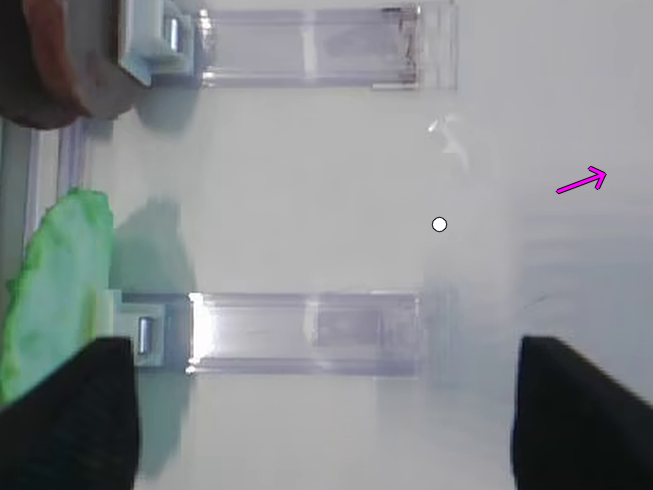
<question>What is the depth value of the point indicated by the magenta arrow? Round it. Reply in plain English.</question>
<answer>The depth is 13 in.</answer>
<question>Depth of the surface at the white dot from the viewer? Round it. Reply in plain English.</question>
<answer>Roughly 13 in.</answer>
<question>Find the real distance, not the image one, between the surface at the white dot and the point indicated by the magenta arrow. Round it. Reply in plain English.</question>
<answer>Best guess: 3 in.</answer>
